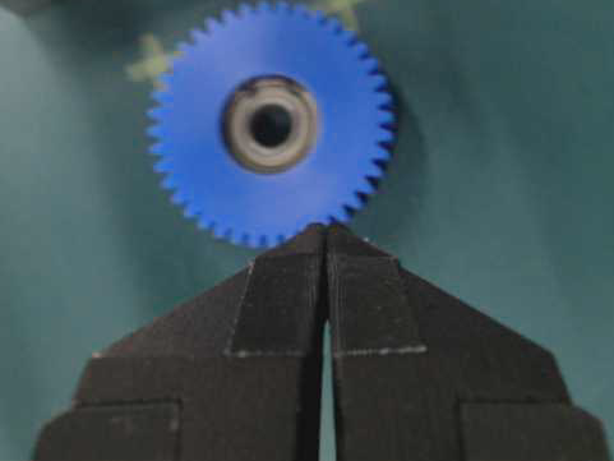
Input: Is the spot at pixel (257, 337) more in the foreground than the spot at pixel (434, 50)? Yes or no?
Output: yes
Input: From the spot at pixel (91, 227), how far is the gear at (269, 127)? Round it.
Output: about 0.08 m
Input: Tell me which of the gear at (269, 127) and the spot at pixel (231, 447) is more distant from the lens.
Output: the gear at (269, 127)
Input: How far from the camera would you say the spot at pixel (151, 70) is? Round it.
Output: about 0.31 m
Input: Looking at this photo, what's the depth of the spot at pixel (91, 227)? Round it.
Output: about 0.31 m
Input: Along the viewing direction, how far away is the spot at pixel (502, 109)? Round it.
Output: about 0.29 m
